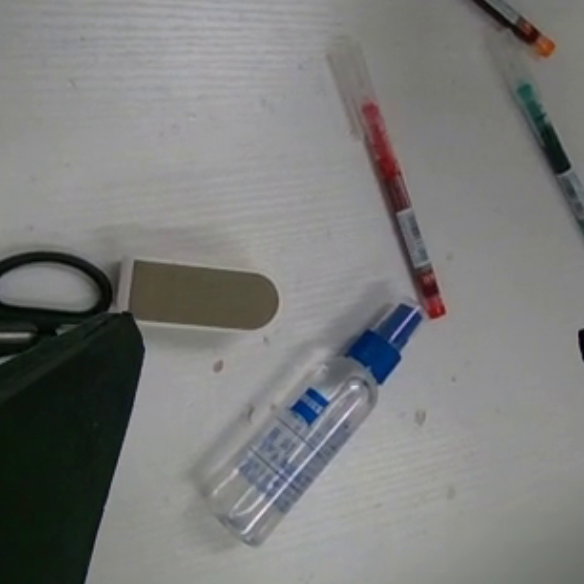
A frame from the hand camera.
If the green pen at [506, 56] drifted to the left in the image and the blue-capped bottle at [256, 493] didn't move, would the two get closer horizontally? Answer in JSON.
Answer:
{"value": "yes"}
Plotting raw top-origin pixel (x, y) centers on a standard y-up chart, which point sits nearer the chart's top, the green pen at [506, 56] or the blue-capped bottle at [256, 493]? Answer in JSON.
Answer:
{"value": "the blue-capped bottle"}
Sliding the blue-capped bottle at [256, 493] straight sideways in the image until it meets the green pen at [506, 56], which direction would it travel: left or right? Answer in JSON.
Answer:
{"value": "right"}
